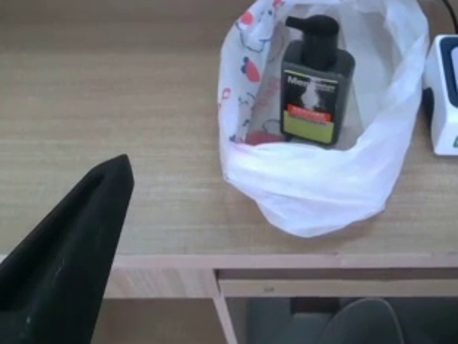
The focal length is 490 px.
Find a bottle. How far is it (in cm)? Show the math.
Position in the image: (319, 65)
Edge pixels: (282, 76), (350, 83)
Apparent span = sqrt((350 - 282)^2 + (83 - 76)^2) = 68 px
Physical span ≈ 6.0 cm
Depth = focal length * physical span / apparent span = 490 * 6.0 / 68 = 43.2 cm
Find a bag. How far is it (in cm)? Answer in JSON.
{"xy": [319, 188], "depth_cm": 38.1}
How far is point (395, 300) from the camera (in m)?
1.106
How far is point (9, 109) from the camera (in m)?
0.510
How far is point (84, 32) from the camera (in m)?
0.577
